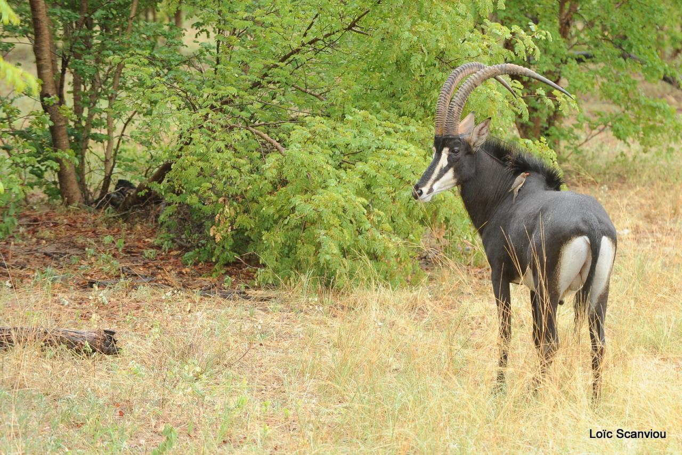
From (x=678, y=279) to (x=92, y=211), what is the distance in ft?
27.2

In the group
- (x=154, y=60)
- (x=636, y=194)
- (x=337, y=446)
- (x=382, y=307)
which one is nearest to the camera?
(x=337, y=446)

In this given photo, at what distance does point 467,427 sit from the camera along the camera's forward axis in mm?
8391

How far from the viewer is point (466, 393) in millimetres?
9031

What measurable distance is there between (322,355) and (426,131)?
4.60m

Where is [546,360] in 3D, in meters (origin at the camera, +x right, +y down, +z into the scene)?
(1.37, 0.89, 9.41)

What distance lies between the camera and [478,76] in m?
10.6

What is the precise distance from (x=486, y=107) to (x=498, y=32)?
98 centimetres

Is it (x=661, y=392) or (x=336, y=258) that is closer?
(x=661, y=392)

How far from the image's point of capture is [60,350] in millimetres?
10500

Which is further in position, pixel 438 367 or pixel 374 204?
pixel 374 204

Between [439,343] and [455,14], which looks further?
[455,14]

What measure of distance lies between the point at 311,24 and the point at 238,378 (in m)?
6.71

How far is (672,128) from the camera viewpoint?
25.9 meters

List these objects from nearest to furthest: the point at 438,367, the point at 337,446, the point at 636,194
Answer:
the point at 337,446 < the point at 438,367 < the point at 636,194

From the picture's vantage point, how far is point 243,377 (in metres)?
10.2

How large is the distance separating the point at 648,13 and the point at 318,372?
15952mm

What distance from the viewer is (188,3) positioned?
59.7 feet

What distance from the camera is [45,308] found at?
12664mm

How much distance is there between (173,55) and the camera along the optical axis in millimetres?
17750

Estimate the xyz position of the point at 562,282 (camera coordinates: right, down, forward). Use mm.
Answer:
(1434, 357, 9133)

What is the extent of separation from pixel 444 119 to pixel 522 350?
198 cm

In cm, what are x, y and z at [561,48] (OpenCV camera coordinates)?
(365, -297, 2339)
